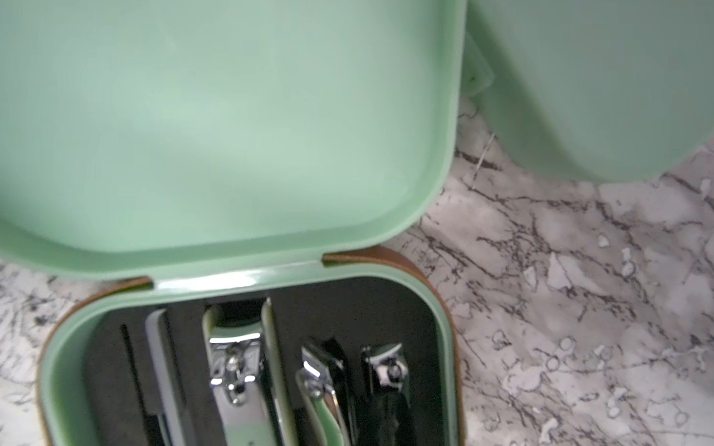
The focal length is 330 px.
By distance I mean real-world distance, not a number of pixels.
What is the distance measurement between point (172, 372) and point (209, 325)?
0.018m

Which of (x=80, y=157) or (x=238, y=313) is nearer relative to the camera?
(x=80, y=157)

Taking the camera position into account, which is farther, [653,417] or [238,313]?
[653,417]

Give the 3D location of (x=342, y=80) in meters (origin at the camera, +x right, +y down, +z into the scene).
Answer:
(-0.002, -0.024, 0.061)

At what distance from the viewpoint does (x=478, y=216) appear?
0.103 metres

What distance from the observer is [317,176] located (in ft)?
0.229

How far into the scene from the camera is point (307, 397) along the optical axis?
0.315 ft

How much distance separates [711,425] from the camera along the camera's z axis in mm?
114

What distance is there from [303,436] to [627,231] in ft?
0.404

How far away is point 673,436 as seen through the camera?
0.115 m

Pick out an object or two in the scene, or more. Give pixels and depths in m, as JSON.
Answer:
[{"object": "large clipper", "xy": [246, 412], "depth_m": 0.095}, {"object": "small clipper", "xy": [381, 363], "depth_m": 0.094}, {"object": "open case", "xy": [51, 402], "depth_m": 0.089}]

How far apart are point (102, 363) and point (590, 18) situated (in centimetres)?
14.6

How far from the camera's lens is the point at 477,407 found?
0.113 meters

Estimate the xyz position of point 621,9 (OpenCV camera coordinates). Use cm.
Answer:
(6.1, -4.6, 7.1)

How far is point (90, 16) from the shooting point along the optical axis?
56 millimetres

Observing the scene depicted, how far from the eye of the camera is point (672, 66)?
0.073 meters

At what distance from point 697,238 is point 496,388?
8.7 cm
